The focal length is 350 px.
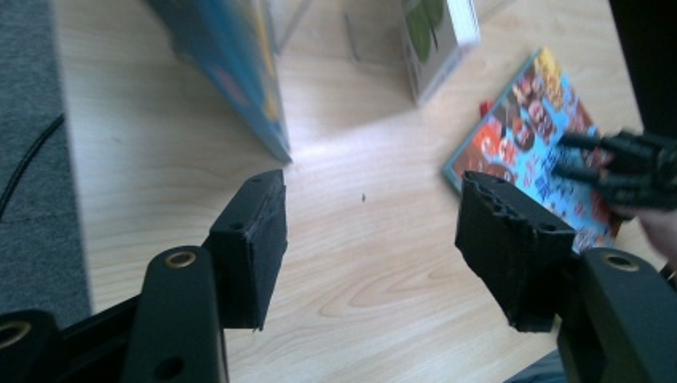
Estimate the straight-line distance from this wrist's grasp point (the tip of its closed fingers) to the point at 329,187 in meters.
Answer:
0.19

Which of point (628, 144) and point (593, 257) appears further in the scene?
point (628, 144)

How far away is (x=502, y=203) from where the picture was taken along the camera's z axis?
0.08m

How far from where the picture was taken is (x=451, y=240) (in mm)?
351

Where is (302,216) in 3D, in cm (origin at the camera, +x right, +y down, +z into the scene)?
(-2.9, 2.0, 28.2)

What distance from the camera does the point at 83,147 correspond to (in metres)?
0.22

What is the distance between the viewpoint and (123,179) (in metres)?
0.23

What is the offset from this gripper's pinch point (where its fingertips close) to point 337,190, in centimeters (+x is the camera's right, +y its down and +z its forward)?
(-1.1, -0.3, 18.9)

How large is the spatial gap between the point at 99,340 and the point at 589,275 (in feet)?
0.29

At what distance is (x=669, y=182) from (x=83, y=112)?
536 millimetres

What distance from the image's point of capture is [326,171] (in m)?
0.30

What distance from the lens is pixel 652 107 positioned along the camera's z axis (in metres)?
1.00

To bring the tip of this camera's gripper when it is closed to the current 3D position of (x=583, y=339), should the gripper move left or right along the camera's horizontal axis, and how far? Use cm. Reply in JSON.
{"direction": "right", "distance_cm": 3.7}

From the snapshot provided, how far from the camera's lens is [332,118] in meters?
0.31

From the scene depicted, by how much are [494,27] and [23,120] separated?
922 millimetres

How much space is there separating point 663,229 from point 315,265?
1.341 feet

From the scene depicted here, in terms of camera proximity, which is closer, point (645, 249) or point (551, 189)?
point (551, 189)

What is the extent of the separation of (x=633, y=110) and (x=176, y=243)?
0.74 m

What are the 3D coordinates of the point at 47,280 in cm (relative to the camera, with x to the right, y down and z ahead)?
(-59.9, 18.2, 70.7)

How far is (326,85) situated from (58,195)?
2.415ft

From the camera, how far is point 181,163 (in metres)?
0.25

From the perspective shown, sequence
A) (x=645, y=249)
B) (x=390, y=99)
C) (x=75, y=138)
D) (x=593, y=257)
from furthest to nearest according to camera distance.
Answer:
(x=645, y=249)
(x=390, y=99)
(x=75, y=138)
(x=593, y=257)

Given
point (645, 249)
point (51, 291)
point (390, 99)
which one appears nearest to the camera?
point (390, 99)

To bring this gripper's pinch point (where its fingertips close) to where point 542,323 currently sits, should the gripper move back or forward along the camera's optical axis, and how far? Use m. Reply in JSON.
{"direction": "back", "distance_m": 0.036}

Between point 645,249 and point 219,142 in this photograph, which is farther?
point 645,249

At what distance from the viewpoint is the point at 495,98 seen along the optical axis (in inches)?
16.64

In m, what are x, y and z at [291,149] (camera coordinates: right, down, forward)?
(-0.039, -0.035, 0.287)
